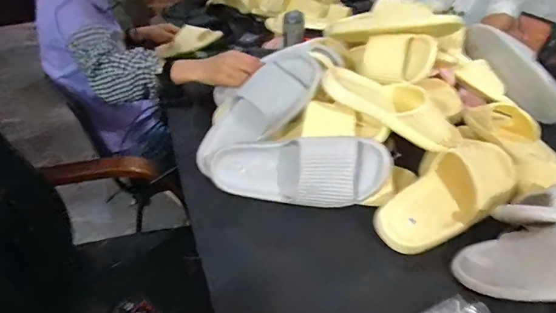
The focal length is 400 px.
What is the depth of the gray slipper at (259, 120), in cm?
69.4
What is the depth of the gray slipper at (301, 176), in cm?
63.7
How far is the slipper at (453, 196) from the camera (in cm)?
60.5
